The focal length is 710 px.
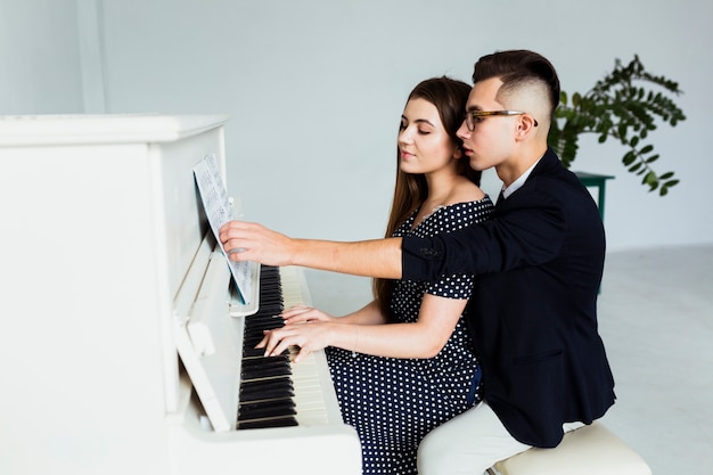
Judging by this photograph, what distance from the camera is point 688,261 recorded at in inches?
217

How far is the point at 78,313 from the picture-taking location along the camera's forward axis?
1001mm

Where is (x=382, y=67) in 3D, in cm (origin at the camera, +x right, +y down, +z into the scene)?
(19, -126, 526)

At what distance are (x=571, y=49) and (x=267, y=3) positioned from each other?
2.39 meters

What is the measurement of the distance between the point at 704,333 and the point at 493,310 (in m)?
2.83

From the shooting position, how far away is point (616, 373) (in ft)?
10.8

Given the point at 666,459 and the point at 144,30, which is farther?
the point at 144,30

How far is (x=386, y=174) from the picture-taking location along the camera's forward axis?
5422 millimetres

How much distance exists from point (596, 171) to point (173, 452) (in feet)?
17.4

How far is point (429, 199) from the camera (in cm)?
170

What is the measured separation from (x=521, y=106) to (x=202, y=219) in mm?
724

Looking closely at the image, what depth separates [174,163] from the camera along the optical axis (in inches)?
46.3

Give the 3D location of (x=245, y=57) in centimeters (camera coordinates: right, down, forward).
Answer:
(-78, -127, 500)

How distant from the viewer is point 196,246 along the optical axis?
139 centimetres

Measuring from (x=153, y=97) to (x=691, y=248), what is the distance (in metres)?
4.46

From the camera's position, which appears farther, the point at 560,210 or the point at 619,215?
the point at 619,215

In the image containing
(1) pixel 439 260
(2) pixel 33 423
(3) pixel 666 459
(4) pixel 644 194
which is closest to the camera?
(2) pixel 33 423

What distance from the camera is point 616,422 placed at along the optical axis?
2.79 meters

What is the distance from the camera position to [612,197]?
585cm

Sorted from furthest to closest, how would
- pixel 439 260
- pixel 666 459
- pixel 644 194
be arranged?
pixel 644 194, pixel 666 459, pixel 439 260

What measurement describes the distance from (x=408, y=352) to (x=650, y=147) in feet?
10.9

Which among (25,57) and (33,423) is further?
(25,57)

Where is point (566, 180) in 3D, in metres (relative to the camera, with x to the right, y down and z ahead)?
(0.46, -0.12, 1.55)
